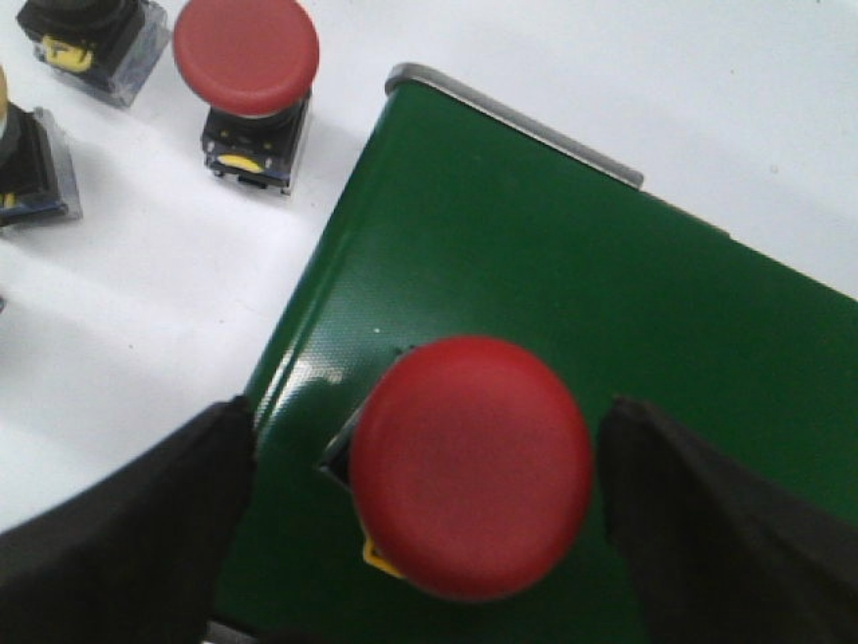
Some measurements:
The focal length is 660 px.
Prompt: Planning a pinch grasp on the red button at (472, 462): how wide is it in inches? Leave out the unit.
Response: 1.6

Prompt: How far off is the red button at (472, 462) from whoever took this picture in inches? Leave out the unit.
Response: 4.1

